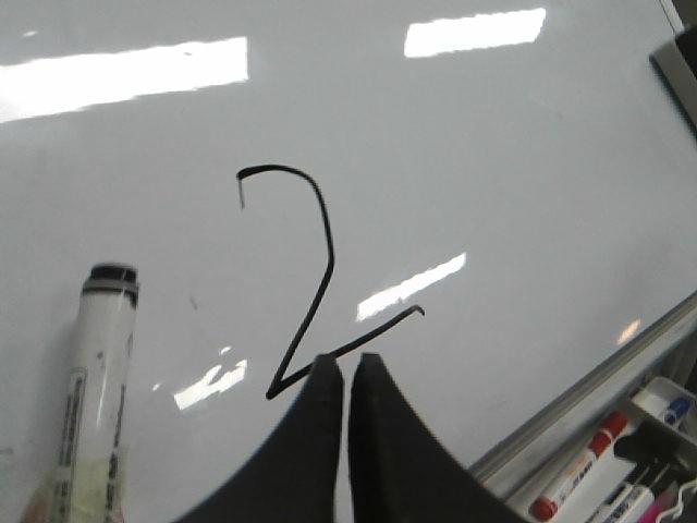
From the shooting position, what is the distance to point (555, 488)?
16.25 inches

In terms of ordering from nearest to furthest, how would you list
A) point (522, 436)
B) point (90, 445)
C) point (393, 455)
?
point (393, 455) → point (90, 445) → point (522, 436)

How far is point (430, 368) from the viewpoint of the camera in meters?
0.239

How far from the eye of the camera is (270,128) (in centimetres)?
22.8

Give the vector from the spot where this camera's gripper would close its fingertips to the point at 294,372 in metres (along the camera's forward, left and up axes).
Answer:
(0.088, 0.020, -0.017)

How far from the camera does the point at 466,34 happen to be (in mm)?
320

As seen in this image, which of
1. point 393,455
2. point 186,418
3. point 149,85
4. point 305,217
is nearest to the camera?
point 393,455

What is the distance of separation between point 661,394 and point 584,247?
1.107 ft

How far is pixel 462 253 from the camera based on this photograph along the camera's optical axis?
0.268 metres

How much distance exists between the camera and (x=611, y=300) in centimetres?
32.4

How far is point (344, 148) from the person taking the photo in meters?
0.247

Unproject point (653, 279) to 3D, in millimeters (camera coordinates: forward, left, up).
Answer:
(354, -199, -26)

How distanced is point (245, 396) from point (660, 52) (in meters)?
0.440

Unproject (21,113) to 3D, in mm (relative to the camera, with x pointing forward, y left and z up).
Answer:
(178, 107, 41)

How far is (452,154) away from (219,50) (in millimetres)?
129

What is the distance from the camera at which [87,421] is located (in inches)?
5.86

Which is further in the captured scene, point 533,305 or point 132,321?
point 533,305

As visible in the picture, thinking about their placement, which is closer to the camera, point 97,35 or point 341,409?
point 341,409

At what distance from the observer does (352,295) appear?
0.746 feet

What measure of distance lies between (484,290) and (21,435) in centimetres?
20.0

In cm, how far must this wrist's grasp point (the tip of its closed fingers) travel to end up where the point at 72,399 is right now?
8.4

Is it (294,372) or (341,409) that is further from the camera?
(294,372)

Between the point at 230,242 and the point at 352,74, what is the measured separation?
0.360 ft

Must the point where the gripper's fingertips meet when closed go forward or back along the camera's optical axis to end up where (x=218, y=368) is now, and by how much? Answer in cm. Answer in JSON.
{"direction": "forward", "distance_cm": 7.3}

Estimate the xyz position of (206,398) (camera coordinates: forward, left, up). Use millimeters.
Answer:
(185, 49, -54)

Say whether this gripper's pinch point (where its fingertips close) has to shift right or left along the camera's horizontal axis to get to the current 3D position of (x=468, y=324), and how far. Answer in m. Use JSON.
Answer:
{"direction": "right", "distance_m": 0.058}
